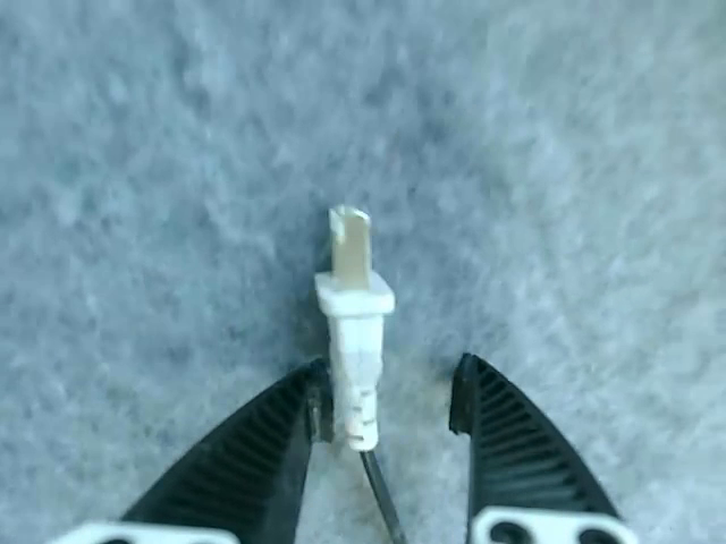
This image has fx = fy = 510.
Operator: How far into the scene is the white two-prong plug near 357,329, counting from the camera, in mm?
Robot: About 109 mm.
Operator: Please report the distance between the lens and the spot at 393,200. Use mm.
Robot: About 121 mm.
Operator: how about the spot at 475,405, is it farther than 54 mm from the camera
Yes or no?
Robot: Yes.
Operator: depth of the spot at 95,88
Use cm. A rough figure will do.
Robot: About 11 cm.
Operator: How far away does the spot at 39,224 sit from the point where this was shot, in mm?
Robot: About 109 mm.
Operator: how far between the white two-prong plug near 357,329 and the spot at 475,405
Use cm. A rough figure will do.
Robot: About 3 cm.
